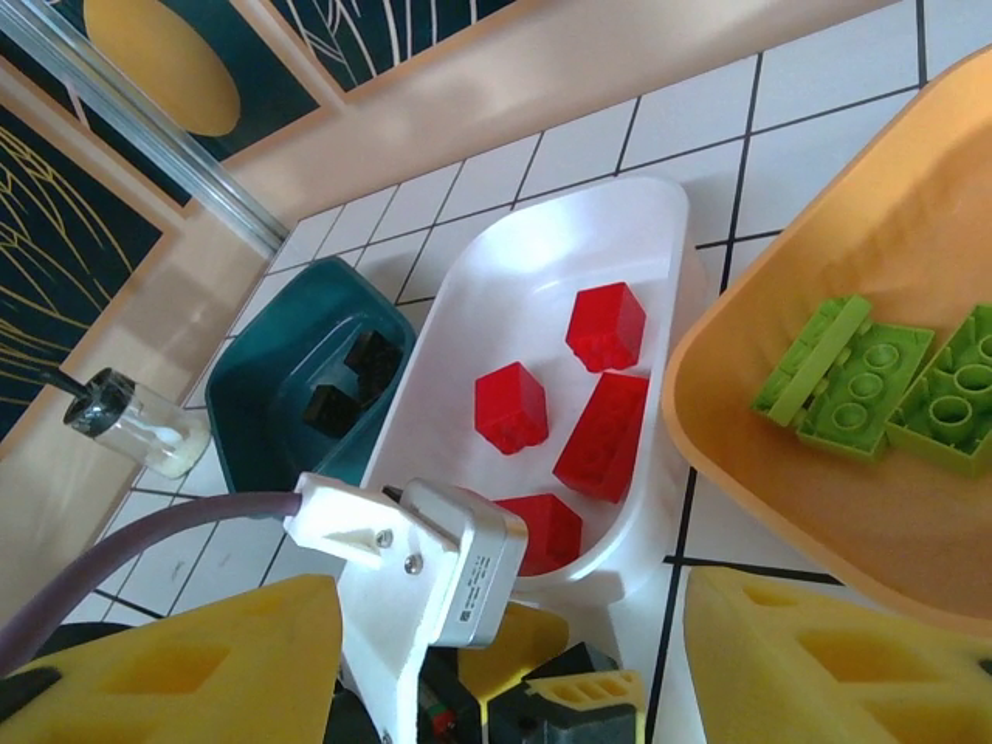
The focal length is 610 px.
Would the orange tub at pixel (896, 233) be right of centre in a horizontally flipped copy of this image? no
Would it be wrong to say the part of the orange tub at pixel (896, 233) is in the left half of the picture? yes
